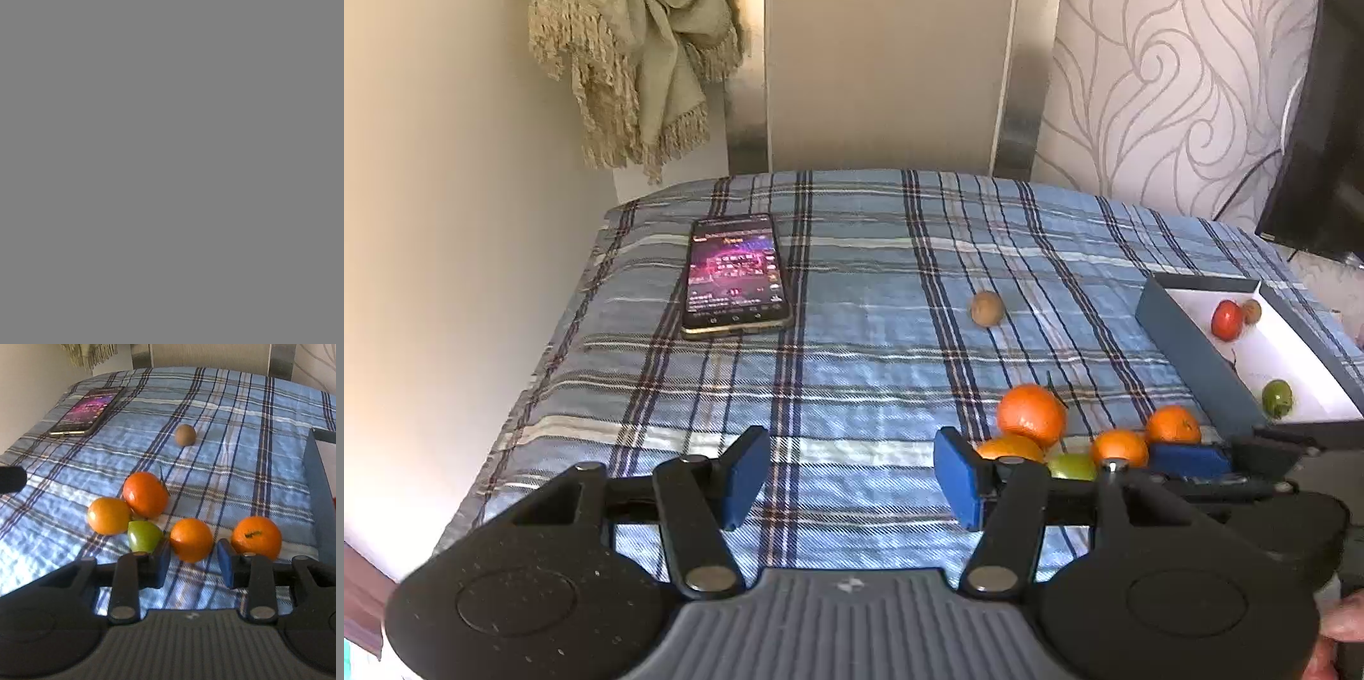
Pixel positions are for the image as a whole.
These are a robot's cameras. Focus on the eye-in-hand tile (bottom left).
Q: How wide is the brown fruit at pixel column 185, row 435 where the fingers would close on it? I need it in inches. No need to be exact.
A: It measures about 1 in.
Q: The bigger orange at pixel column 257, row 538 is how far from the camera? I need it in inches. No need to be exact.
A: 6 in from the camera.
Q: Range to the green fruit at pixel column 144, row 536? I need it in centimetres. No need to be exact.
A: I'd estimate 16 cm.
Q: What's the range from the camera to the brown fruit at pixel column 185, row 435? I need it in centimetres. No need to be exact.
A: It's 27 cm away.
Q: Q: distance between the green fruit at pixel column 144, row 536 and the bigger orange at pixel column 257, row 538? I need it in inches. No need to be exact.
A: It's about 3 in.
